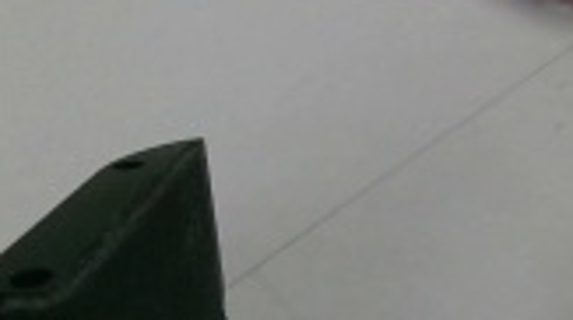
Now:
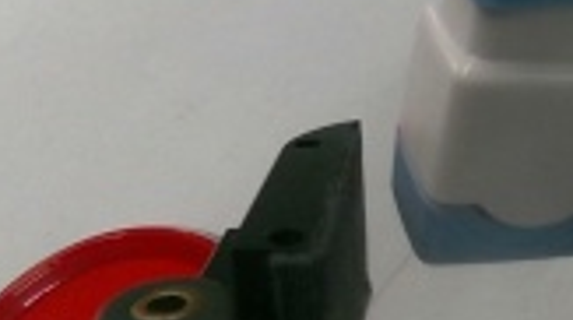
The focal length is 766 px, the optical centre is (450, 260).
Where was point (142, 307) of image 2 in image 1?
on the gripper
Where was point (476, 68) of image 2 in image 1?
out of view
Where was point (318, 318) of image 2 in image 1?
on the gripper
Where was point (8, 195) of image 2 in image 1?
out of view
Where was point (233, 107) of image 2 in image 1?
out of view
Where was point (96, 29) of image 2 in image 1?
out of view
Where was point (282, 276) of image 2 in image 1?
on the gripper
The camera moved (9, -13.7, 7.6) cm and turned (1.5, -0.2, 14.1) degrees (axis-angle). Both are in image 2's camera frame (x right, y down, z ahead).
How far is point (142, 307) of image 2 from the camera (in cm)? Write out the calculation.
In image 1: it moves with the camera, so can't triangulate
Depth by eye ≈ 7.8 cm
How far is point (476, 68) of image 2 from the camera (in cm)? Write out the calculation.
In image 1: out of view, so can't triangulate
Depth by eye ≈ 7.2 cm
